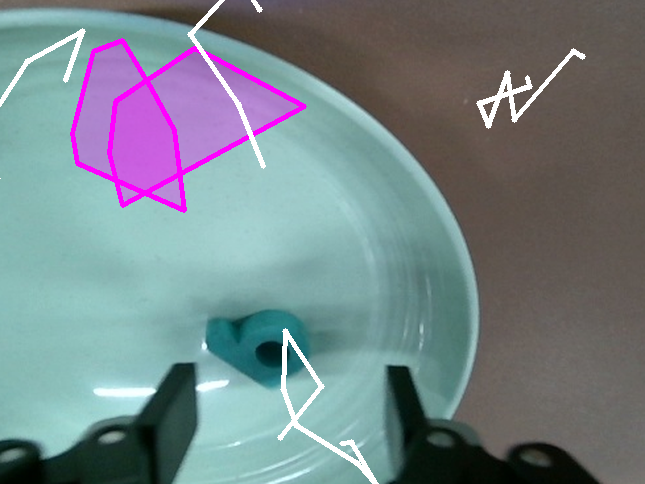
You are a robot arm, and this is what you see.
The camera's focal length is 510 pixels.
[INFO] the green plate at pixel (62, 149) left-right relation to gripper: left
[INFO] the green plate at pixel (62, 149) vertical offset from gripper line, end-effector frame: up 7.7 centimetres
